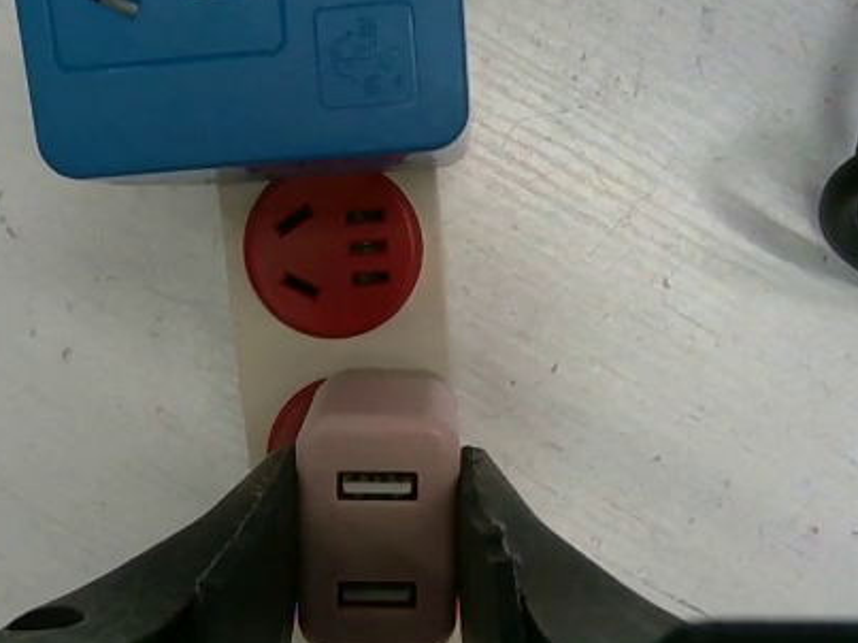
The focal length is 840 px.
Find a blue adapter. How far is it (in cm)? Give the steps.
Location: (233, 13)
Edge pixels: (20, 15), (463, 15)
Span in pixels = 463 - 20 = 443 px
Actual span: about 5.8 cm
Depth = focal length * actual span / span in pixels = 840 * 5.8 / 443 = 11.0 cm
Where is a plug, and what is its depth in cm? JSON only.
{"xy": [380, 454], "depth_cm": 12.6}
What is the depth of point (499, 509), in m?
0.112
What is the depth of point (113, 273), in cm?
20.4
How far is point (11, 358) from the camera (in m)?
0.209
